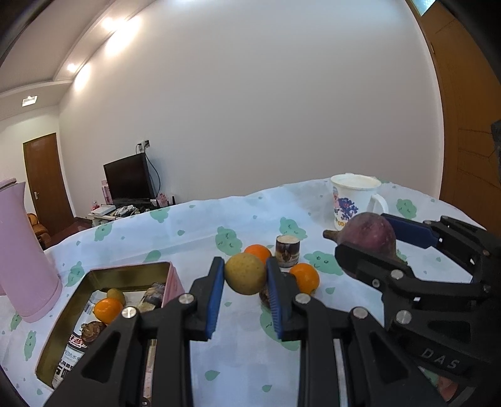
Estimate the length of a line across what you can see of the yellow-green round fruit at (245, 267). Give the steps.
True size ≈ 2.5 cm
Endpoints: (245, 252), (245, 294)
Size in pixels = 294 - 252 = 42 px
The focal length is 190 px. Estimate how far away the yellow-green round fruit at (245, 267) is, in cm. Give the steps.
Distance from the camera = focal length · true size / size in pixels = 190 · 2.5 / 42 = 11.3 cm
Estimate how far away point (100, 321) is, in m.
0.158
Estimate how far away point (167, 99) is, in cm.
132.5
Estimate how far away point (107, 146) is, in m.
1.773
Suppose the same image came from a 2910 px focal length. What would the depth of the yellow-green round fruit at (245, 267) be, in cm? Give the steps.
Distance from the camera = focal length · true size / size in pixels = 2910 · 2.5 / 42 = 173.2 cm
